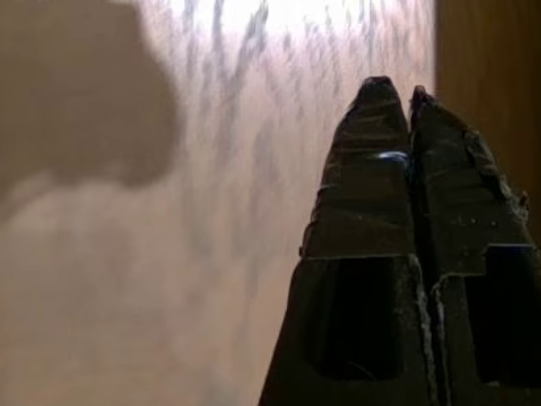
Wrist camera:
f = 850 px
the surface at (250, 285) depth (from camera) (cm):
60.0
range to the surface at (256, 203) (cm):
58.2
dist the surface at (270, 277) to the surface at (256, 203) (cm):
5.6
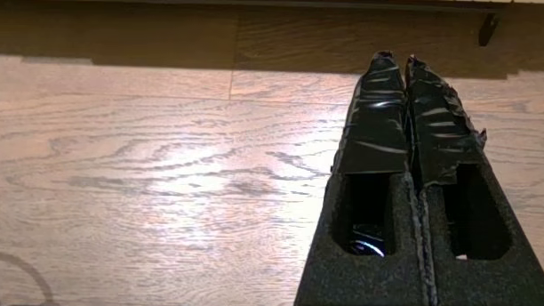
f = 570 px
the surface at (66, 278) depth (from camera) (cm):
73.6
range to the surface at (167, 14) (cm):
81.4
dist the surface at (201, 52) to the surface at (33, 44) (cm):
23.4
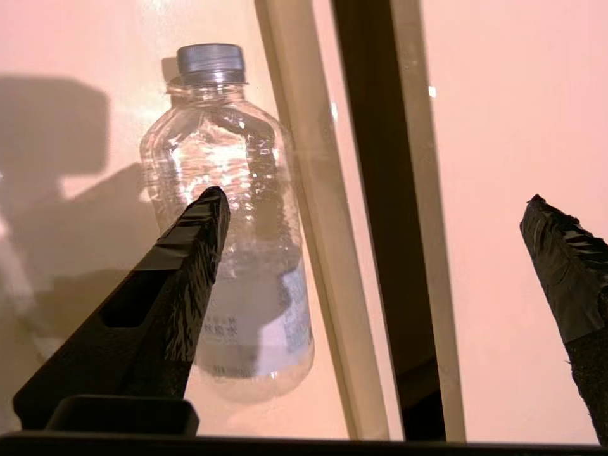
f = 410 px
the surface at (21, 55) depth (from camera) (cm):
20.7
range to the surface at (311, 88) (cm):
21.1
dist the surface at (137, 180) to the surface at (130, 127) (cm):
2.8
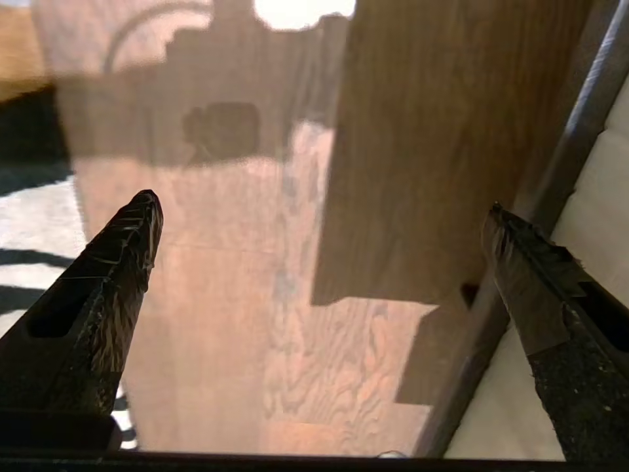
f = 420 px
the surface at (189, 400) depth (from camera) (cm):
63.4
range to the surface at (267, 290) (cm):
52.0
dist the surface at (221, 69) to the surface at (267, 290) (cm):
26.0
